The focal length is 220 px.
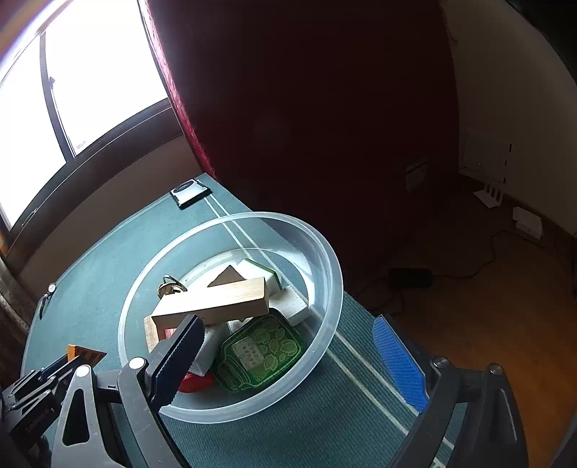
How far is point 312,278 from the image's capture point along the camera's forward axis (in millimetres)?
206

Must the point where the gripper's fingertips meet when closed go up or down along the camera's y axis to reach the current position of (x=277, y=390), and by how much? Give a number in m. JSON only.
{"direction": "down", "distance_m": 0.043}

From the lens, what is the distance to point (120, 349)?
149mm

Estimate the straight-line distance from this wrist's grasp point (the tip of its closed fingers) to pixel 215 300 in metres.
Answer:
0.055

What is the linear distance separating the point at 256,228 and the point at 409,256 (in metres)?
0.958

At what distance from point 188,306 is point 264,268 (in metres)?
0.073

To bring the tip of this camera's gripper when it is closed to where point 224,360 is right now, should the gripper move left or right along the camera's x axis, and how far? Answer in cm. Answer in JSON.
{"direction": "left", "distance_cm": 4.6}

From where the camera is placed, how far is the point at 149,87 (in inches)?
21.36

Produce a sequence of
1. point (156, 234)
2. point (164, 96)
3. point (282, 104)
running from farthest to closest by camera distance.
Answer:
1. point (164, 96)
2. point (282, 104)
3. point (156, 234)

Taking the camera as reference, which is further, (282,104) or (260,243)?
(282,104)

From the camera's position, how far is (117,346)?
191 millimetres

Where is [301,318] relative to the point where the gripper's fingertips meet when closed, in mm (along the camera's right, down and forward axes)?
(8, 16, 44)

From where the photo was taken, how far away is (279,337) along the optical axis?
0.473 ft

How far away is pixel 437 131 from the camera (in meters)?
0.929

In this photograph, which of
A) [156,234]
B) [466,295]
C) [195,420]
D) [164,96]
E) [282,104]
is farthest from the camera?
[466,295]

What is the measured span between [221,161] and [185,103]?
176mm

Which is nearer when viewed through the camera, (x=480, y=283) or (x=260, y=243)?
(x=260, y=243)

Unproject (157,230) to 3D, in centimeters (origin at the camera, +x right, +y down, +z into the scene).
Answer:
(-25.9, -4.6, 37.5)

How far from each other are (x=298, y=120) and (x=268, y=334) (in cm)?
57.0

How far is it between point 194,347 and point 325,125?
66.1cm

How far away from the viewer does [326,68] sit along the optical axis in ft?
1.593

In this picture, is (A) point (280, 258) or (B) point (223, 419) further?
(A) point (280, 258)

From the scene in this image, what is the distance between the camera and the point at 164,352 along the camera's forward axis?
7.4 centimetres

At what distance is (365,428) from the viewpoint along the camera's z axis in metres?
0.107

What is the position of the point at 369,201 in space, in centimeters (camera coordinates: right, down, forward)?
(31.1, -20.5, 81.5)

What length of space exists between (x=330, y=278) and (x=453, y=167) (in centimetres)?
168.5

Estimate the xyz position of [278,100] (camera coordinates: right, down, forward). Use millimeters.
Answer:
(-30, -396, 475)
